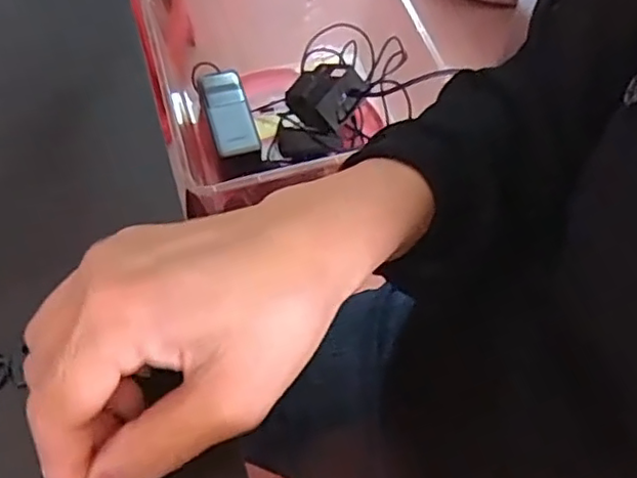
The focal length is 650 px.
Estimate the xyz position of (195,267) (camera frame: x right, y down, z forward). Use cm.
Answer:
(-4.0, 0.9, 20.7)

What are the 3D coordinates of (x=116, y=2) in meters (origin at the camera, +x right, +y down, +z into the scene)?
(-0.207, -0.241, 0.639)

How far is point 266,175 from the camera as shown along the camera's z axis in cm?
62.2

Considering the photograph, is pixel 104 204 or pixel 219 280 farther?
pixel 104 204

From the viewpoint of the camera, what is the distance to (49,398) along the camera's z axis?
196 millimetres

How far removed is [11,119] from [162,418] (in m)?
0.606

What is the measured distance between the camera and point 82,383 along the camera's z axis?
0.196 metres

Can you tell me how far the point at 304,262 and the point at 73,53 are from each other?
0.560m

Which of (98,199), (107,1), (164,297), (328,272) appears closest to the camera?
(164,297)

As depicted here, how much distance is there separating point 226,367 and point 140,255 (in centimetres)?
4.6

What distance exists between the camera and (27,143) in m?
0.741

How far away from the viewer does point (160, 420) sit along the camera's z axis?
212 millimetres

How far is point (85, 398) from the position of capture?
0.198 m

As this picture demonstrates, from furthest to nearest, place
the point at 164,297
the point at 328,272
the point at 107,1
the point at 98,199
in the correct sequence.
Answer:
1. the point at 98,199
2. the point at 107,1
3. the point at 328,272
4. the point at 164,297

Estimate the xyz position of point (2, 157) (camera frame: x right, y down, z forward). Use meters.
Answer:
(-0.373, -0.097, 0.737)

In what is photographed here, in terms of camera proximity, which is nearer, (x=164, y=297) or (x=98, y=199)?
(x=164, y=297)

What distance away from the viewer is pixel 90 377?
7.74 inches

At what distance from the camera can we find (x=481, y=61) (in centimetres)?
161.8

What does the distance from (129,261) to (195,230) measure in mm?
28

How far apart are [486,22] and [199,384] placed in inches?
61.40

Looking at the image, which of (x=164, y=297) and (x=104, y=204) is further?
(x=104, y=204)

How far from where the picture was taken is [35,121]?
28.55 inches

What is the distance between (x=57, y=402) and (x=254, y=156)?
1.915 feet
